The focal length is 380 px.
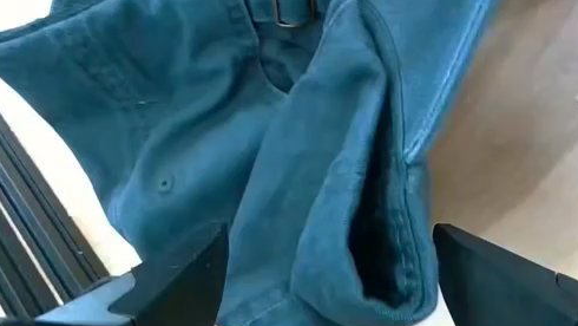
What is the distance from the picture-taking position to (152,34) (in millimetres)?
158

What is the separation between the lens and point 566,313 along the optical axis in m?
0.059

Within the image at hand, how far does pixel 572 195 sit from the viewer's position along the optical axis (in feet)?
0.402

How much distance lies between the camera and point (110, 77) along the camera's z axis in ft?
0.549

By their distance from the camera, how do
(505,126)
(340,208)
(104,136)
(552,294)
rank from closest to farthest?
(552,294)
(340,208)
(505,126)
(104,136)

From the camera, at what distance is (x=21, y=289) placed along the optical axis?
0.780ft

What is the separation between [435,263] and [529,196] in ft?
0.207

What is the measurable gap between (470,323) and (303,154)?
6.9cm

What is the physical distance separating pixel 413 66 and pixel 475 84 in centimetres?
4.5

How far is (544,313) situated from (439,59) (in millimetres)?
64

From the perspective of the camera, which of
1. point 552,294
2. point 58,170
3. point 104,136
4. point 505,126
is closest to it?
point 552,294

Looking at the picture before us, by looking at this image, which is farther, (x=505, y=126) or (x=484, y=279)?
(x=505, y=126)

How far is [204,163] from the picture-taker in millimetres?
162

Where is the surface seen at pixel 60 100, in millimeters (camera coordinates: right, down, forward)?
(-101, -27, 173)

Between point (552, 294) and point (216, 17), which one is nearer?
point (552, 294)

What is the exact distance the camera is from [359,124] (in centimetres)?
11.0

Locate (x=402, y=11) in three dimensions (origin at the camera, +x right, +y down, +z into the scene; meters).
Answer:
(0.035, -0.046, 0.117)

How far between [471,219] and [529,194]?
0.021m

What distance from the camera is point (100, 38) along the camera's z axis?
157 millimetres

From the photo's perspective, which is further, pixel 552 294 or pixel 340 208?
pixel 340 208

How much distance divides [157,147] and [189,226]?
0.038 m

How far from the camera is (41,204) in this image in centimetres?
24.4

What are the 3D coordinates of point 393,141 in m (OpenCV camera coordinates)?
(0.028, -0.006, 0.101)
